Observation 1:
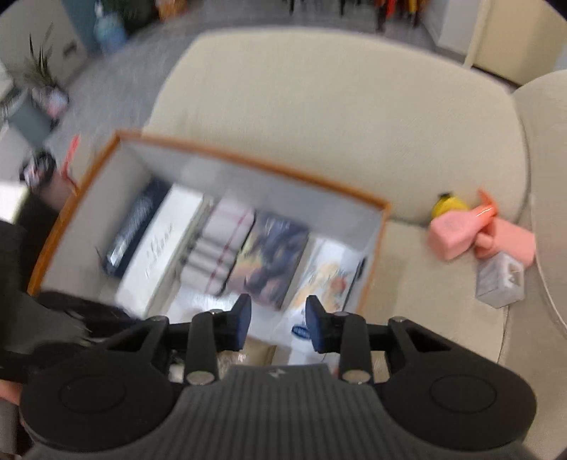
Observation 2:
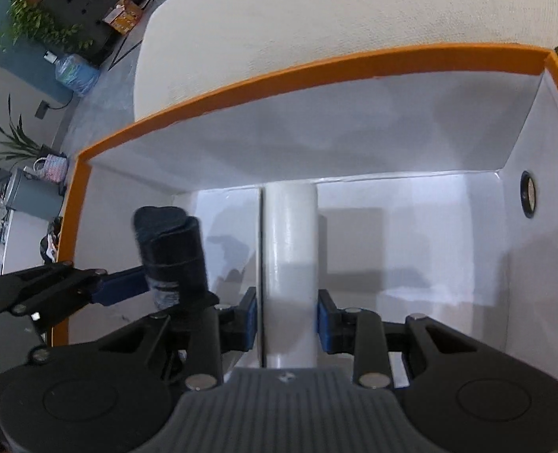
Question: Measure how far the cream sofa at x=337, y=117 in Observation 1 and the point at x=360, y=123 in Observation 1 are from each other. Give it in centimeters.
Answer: 3.1 cm

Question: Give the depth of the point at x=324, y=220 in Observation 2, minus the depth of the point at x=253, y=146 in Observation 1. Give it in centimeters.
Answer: -10.1 cm

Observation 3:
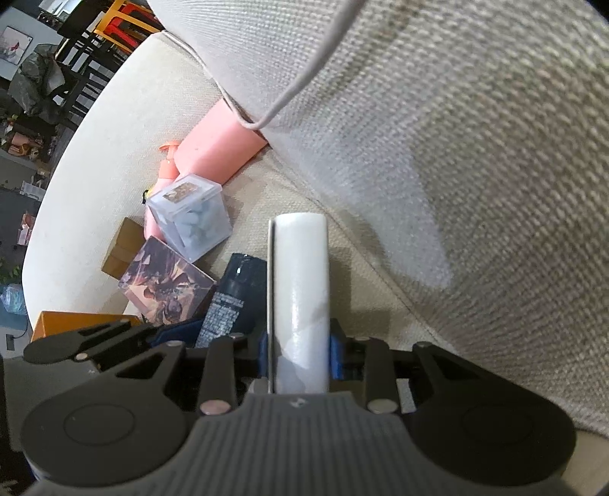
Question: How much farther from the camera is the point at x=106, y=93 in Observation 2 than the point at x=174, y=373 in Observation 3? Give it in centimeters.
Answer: 168.5 cm

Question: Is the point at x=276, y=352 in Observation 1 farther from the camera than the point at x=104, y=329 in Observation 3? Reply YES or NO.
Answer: YES

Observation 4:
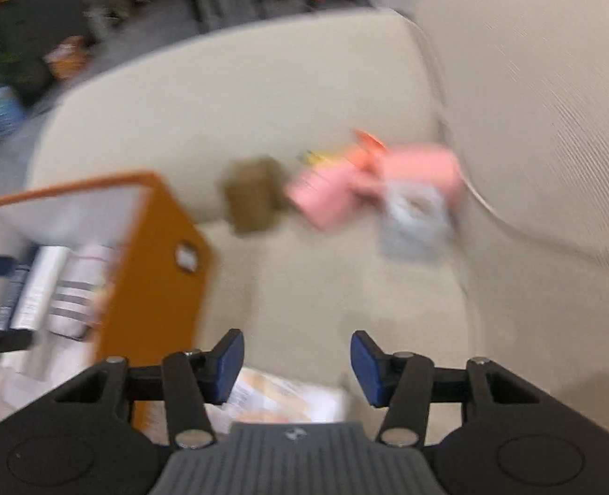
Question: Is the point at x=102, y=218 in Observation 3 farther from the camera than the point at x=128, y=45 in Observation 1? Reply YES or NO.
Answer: NO

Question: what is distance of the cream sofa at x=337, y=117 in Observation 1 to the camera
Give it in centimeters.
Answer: 30.7 cm

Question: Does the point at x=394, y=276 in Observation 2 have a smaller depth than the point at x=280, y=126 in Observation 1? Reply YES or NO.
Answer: YES

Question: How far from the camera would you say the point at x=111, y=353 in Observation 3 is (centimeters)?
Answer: 13.1 cm

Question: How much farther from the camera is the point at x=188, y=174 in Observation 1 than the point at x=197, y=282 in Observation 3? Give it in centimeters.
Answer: 6.2 cm

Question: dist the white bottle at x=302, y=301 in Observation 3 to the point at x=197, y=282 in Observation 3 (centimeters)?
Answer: 11.7 cm

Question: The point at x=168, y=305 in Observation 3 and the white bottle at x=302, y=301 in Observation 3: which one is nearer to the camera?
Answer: the white bottle at x=302, y=301 in Observation 3

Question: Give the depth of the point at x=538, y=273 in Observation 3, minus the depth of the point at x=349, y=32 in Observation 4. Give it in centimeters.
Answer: -34.8 cm

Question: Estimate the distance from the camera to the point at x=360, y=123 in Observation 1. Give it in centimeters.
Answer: 30.4 cm

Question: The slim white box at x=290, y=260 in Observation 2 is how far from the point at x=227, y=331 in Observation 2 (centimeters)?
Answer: 4.6 cm

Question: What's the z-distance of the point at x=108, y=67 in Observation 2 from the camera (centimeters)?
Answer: 197.2 cm

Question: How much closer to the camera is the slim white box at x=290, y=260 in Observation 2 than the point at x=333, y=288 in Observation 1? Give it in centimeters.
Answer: 12.3 cm

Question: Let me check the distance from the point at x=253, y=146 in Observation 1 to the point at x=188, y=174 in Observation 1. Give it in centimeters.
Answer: 9.0 cm

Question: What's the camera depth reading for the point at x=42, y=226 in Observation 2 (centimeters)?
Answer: 168.2 cm

